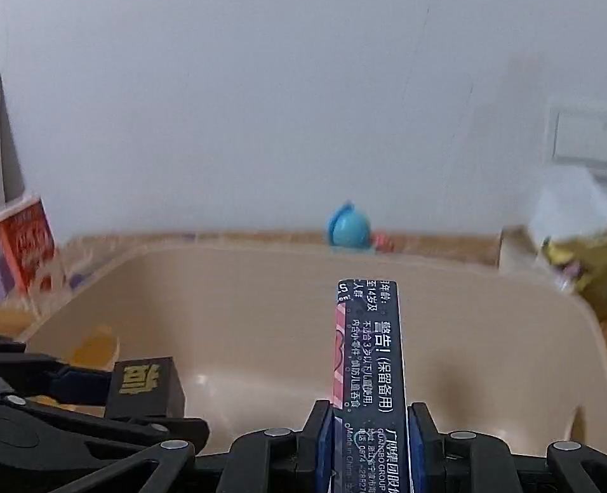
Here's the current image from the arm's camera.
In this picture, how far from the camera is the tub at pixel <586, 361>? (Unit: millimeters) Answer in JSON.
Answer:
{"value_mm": 196}
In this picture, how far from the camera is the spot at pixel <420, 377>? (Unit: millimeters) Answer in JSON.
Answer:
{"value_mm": 293}
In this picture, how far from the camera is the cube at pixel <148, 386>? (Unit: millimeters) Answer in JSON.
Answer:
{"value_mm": 214}
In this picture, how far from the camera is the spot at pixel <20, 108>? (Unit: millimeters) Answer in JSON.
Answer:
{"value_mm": 648}
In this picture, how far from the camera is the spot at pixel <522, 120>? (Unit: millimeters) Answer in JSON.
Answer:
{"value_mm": 478}
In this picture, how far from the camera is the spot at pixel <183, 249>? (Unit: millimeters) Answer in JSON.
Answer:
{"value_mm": 323}
